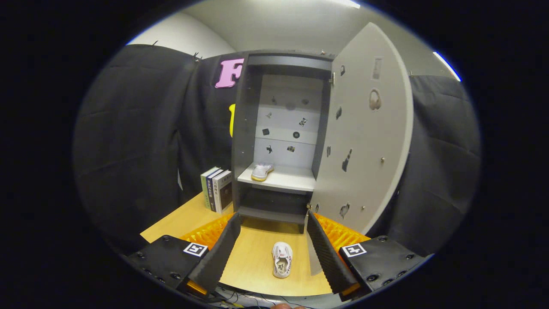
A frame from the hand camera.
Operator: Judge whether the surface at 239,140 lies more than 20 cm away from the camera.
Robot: Yes.
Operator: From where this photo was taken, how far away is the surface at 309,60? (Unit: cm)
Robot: Roughly 41.8 cm.
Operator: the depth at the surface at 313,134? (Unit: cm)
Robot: Roughly 77.9 cm.
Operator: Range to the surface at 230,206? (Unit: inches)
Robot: Roughly 32.5 in.
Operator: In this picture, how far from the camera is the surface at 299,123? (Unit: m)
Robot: Roughly 0.770 m.
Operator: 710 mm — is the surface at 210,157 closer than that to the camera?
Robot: No.
